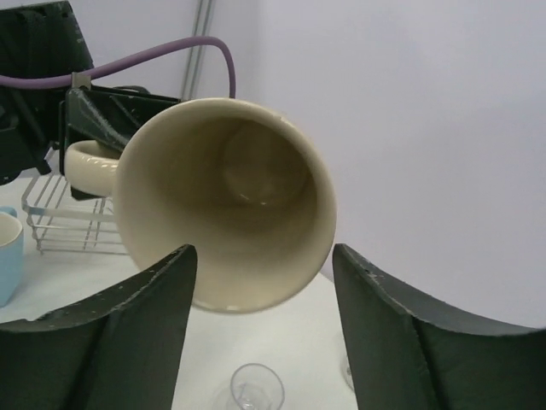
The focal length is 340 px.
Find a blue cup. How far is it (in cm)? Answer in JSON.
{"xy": [10, 225], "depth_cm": 41.8}
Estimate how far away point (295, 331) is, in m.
0.564
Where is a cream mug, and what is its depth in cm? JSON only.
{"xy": [217, 175], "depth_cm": 20.1}
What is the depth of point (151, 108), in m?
0.232
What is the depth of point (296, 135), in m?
0.119
